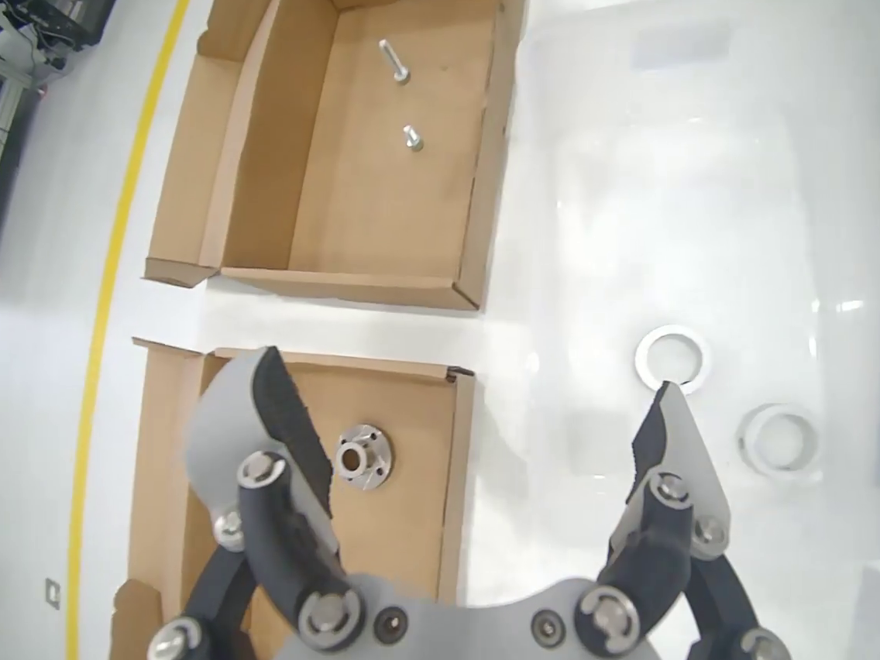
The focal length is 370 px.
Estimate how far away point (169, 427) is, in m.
0.444
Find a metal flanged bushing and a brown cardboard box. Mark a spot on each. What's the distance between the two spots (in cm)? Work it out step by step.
Metal flanged bushing: at (362, 460), depth ≈ 29.9 cm
Brown cardboard box: at (297, 184), depth ≈ 35.8 cm
Offset in the image plane ≈ 26.9 cm
Depth offset = 35.8 - 29.9 = 5.9 cm
Total distance = sqrt(offset in the image plane^2 + depth offset^2) = sqrt(26.9^2 + 5.9^2) = 27.5 cm
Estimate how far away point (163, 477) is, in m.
0.434
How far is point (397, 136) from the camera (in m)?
0.339
